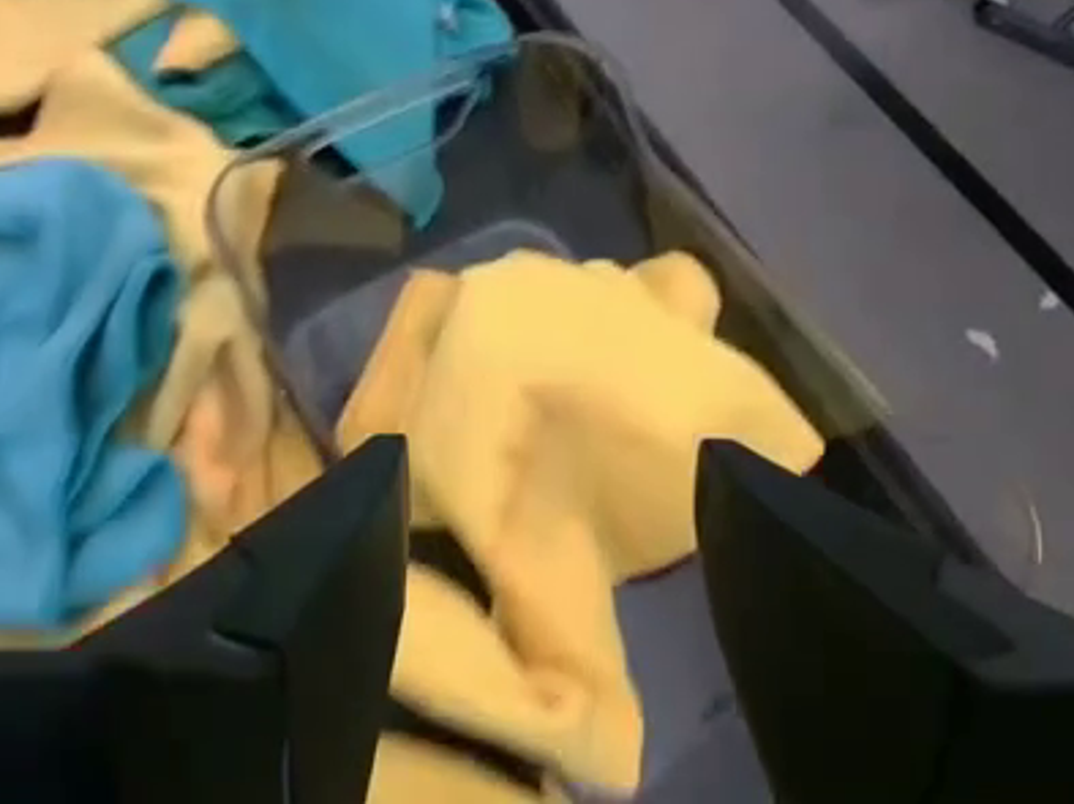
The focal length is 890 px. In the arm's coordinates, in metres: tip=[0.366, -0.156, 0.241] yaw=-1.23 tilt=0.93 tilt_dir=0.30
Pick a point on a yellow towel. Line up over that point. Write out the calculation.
Yellow towel: pixel (557, 407)
Where the gripper would land: (487, 695)
Offset right in the image ≈ 0.021 m
Offset up in the image ≈ 0.082 m
Image right, in the arm's axes = (cos(yaw), sin(yaw)) = (cos(-1.23), sin(-1.23)) = (0.334, -0.942)
Image up, in the arm's axes = (-sin(yaw), cos(yaw)) = (0.942, 0.334)
Move = offset right × image right + offset up × image up = 0.021 × (0.334, -0.942) + 0.082 × (0.942, 0.334) = (0.084, 0.008) m
Goal = tip + move = (0.366, -0.156) + (0.084, 0.008) = (0.450, -0.148) m
Distance to move = √(0.084² + 0.008²) = 0.084 m
Lined up before moving (within 0.02 m)? 0.084 ≥ 0.02, so no
